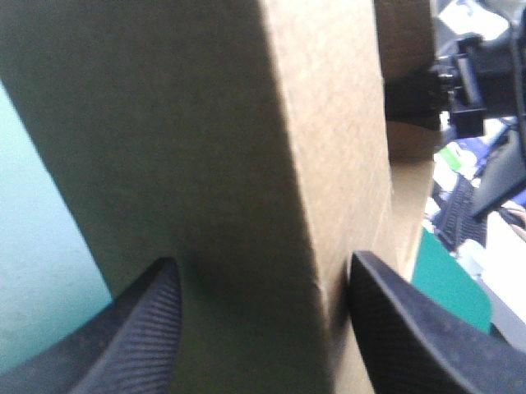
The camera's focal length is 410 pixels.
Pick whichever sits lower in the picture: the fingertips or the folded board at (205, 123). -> In the picture, the fingertips appear lower than the folded board at (205, 123).
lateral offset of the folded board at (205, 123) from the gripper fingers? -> Around 1.4 centimetres to the left.
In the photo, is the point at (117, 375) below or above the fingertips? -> The point at (117, 375) appears below the fingertips in the photo.
